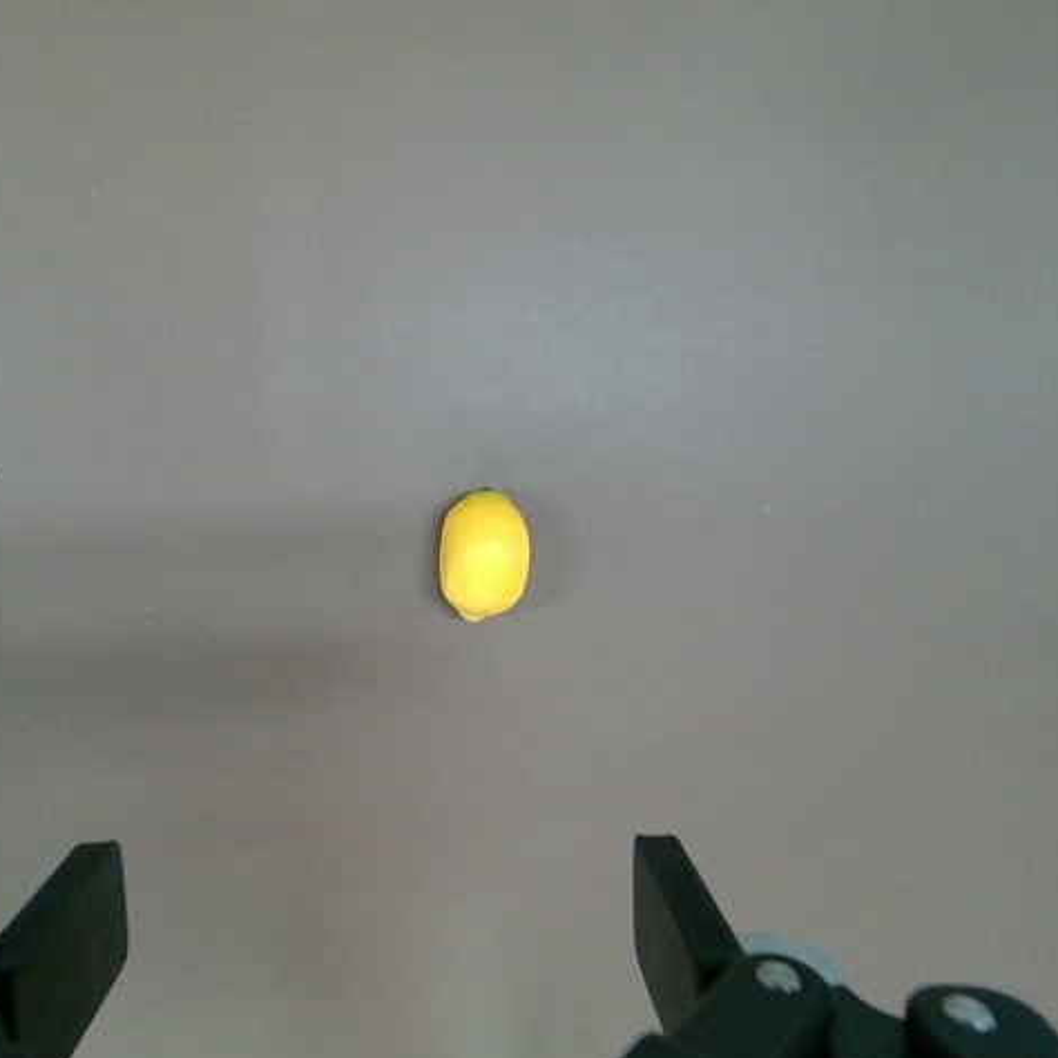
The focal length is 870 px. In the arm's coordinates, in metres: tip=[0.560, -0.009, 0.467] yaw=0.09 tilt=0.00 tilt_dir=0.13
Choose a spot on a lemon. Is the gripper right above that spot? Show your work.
Lemon: pixel (483, 534)
Where the gripper would land: (413, 547)
Gap right in the image ≈ 0.047 m
Gap up in the image ≈ 0.016 m
Image right, in the arm's axes = (cos(yaw), sin(yaw)) = (cos(0.09), sin(0.09)) = (0.996, 0.090)
Image up, in the arm's axes = (-sin(yaw), cos(yaw)) = (-0.090, 0.996)
Move = gap right × image right + gap up × image up = 0.047 × (0.996, 0.090) + 0.016 × (-0.090, 0.996) = (0.045, 0.020) m
Goal = tip + move = (0.560, -0.009) + (0.045, 0.020) = (0.605, 0.011) m
Distance to move = √(0.045² + 0.020²) = 0.049 m
Lined up (within 0.02 m)? 0.049 ≥ 0.02, so no
